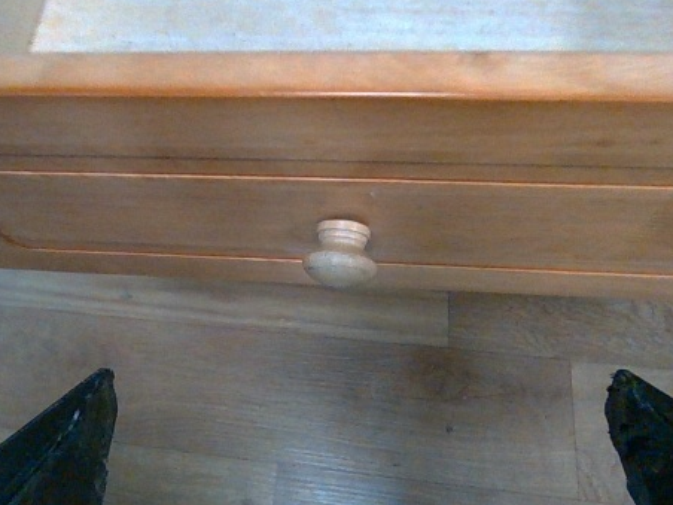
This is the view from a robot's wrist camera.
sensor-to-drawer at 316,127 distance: 5.9 in
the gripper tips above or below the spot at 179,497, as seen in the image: above
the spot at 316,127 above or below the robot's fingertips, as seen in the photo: above
